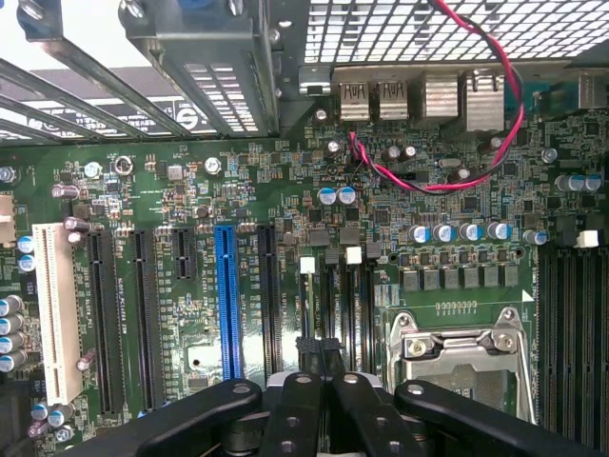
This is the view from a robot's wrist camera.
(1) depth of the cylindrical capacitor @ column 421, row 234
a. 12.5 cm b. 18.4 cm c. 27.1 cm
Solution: b
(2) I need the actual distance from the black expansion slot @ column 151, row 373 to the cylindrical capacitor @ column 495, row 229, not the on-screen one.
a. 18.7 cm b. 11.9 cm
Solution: a
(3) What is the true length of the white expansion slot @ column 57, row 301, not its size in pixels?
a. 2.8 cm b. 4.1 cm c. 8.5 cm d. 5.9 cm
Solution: c
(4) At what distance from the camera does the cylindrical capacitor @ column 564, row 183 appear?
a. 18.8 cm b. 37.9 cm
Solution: a
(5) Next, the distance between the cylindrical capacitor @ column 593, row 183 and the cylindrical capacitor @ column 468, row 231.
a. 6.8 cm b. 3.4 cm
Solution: a
